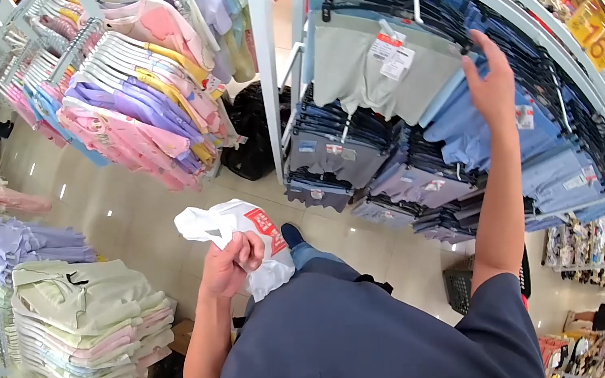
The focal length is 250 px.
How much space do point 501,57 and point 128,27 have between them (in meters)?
0.862

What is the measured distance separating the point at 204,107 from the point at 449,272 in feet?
5.218

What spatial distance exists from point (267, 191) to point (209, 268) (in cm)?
106.4

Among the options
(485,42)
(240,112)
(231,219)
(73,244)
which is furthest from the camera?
(240,112)

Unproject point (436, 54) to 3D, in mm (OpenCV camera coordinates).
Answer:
(248, -245, 359)

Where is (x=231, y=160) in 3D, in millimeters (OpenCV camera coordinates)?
(-422, -167, 1435)

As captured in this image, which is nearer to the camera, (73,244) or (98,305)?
(98,305)

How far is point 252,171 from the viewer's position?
143.0 centimetres

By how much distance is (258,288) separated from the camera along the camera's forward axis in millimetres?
413

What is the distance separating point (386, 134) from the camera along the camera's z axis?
664 mm

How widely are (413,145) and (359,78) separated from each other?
0.309 m

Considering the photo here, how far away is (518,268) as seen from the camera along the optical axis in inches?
10.08

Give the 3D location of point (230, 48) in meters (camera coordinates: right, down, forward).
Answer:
(-0.282, -0.561, 0.849)

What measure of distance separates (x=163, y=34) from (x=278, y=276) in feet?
2.147

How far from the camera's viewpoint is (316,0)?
340 mm

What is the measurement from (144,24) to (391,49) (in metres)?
0.604

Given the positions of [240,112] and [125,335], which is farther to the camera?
[240,112]

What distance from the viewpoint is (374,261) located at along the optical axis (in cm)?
138.2

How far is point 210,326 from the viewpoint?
13.49 inches

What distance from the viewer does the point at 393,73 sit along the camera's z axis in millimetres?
439

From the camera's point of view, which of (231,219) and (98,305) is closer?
(231,219)

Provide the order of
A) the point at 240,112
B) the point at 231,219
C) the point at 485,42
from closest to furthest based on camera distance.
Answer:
the point at 485,42
the point at 231,219
the point at 240,112

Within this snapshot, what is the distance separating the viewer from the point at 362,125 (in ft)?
2.134
